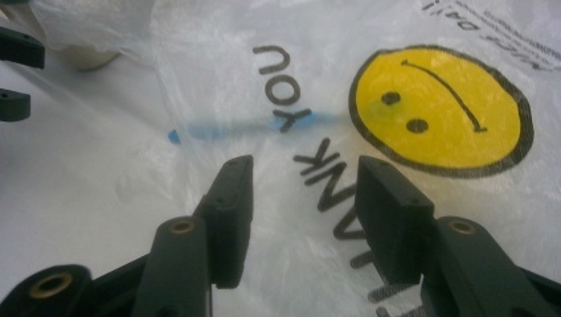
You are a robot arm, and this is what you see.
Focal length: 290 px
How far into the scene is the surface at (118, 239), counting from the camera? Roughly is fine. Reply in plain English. Roughly 194 mm.
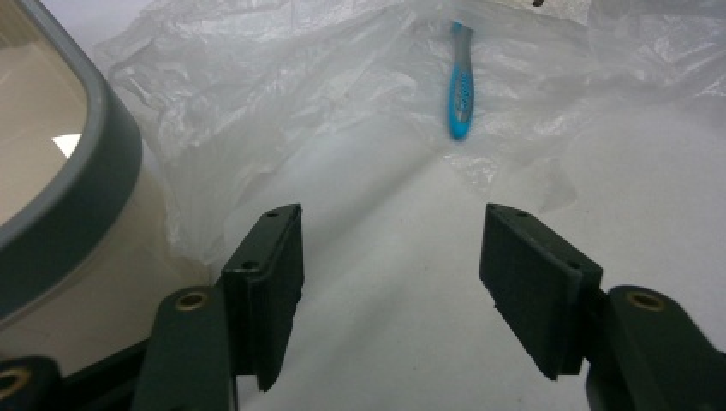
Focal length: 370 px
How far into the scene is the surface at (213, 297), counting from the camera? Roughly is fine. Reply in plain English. Roughly 68 mm.
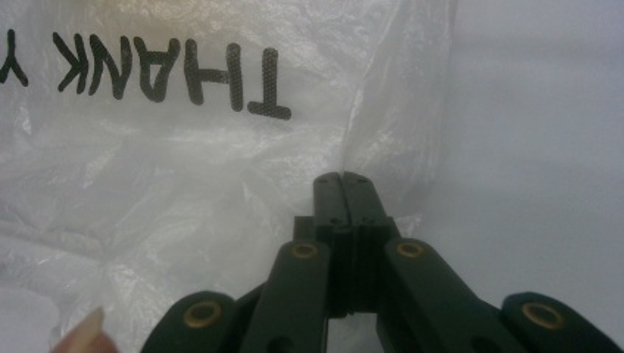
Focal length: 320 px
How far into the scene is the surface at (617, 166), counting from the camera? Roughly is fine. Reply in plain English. Roughly 109 mm.
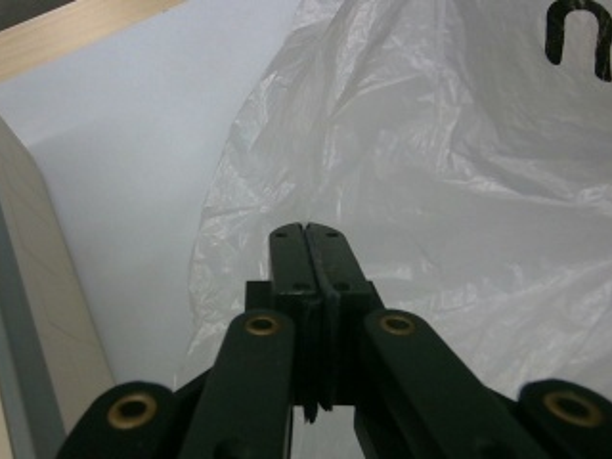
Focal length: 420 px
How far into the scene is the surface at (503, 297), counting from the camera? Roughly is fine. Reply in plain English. Roughly 178 mm.
